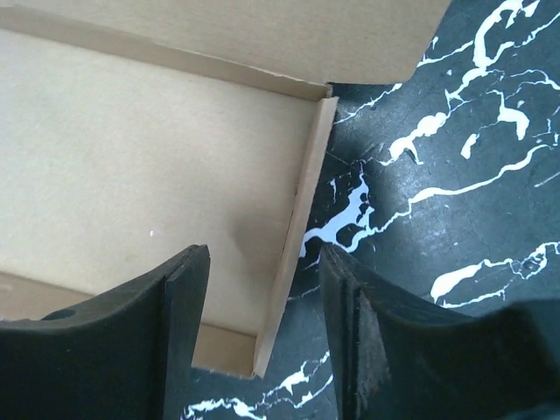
depth of the point at (209,291) (millimeters): 187
estimated 3D distance, the point at (469,153) to the point at (147,111) (millimeters): 154
the point at (469,153) depth (from camera) (millimeters): 154
the point at (388,381) depth (from camera) (millimeters): 76
3D dist the point at (0,122) to the point at (209,291) (millimeters): 145
camera-to-point at (31,196) distance (millimeters): 189
measured depth of the point at (147,111) (millimeters): 171
